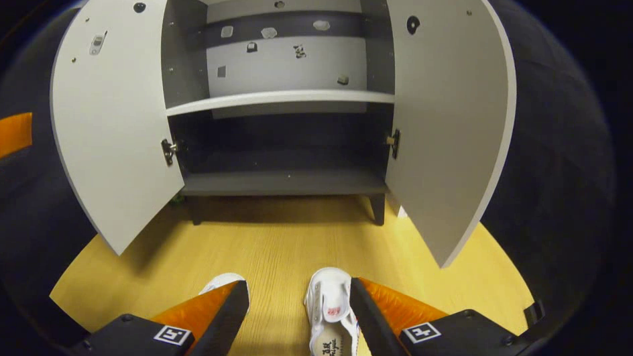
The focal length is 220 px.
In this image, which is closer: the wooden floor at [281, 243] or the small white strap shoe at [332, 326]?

Going with the small white strap shoe.

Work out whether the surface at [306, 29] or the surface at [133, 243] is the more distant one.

My answer is the surface at [306, 29].

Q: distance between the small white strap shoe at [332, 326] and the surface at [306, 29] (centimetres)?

Best guess: 78.2cm.

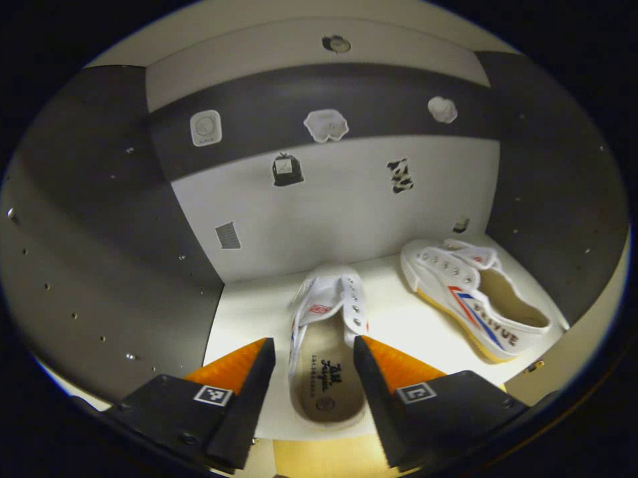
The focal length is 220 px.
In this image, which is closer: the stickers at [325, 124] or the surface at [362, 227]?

Going with the stickers at [325, 124].

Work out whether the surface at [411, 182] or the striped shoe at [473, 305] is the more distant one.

My answer is the surface at [411, 182].

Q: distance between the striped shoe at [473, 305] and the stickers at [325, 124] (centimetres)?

Best guess: 26.9cm.

